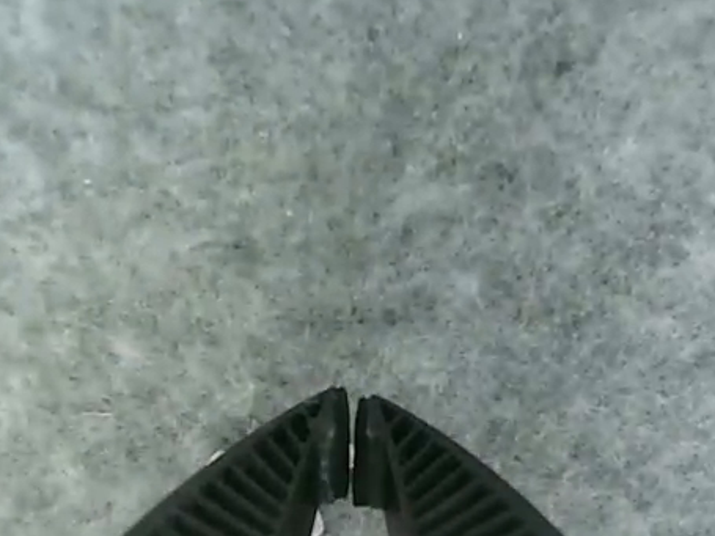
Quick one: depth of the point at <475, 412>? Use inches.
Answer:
Close to 5.4 in.
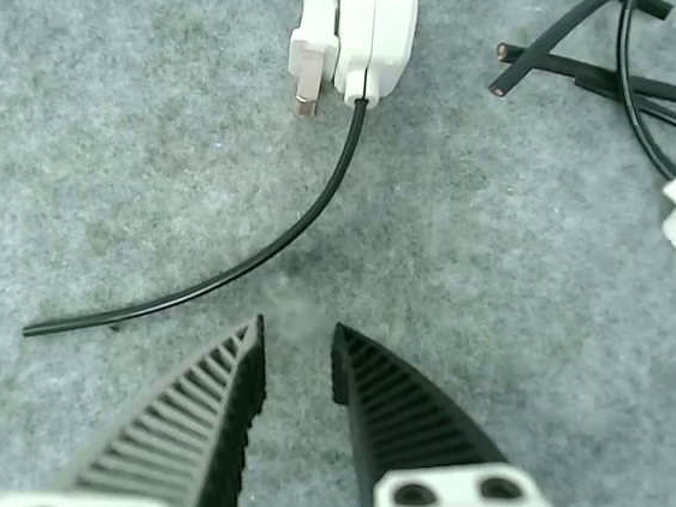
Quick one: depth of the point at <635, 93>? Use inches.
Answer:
Close to 6.1 in.
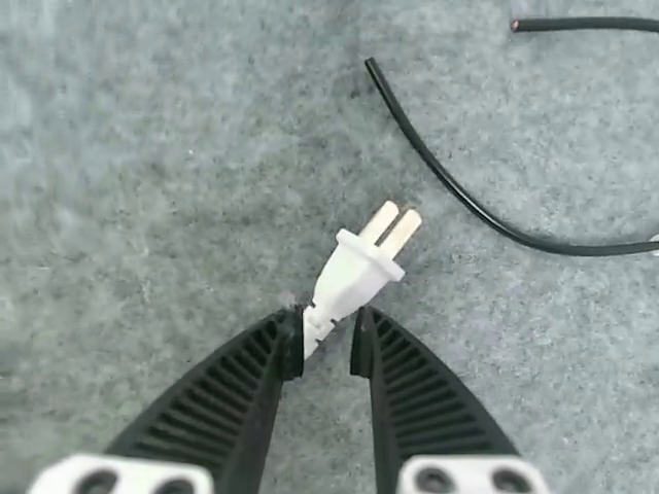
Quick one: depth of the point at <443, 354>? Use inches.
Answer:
Close to 5.9 in.
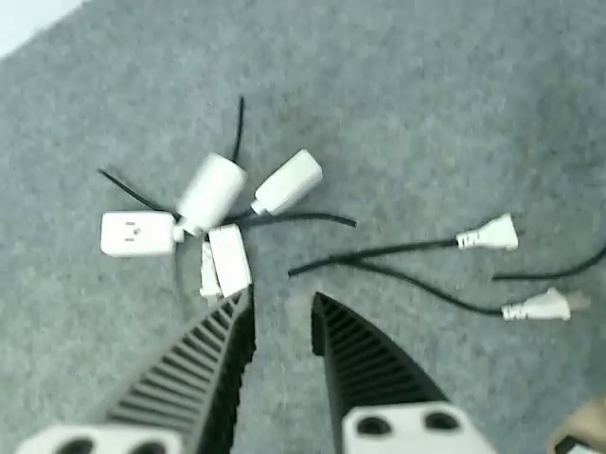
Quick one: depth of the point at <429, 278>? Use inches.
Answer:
Close to 12.0 in.
